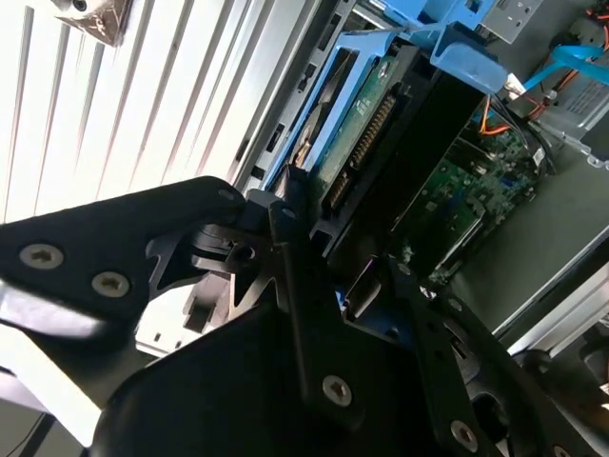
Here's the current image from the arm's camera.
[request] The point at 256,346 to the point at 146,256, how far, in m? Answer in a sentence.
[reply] Measured point to point, the point at 256,346 and the point at 146,256 are 0.029 meters apart.
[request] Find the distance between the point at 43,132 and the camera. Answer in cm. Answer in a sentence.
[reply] The point at 43,132 lies at roughly 49.8 centimeters from the camera.
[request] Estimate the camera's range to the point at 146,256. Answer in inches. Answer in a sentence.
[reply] The range from the camera to the point at 146,256 is 3.1 inches.
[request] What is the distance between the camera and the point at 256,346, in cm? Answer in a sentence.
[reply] The point at 256,346 appears at a camera distance of 7.4 centimeters.
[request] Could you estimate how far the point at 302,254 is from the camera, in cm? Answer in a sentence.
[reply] The point at 302,254 appears at a camera distance of 9.6 centimeters.
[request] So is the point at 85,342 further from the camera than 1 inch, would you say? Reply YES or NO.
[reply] YES
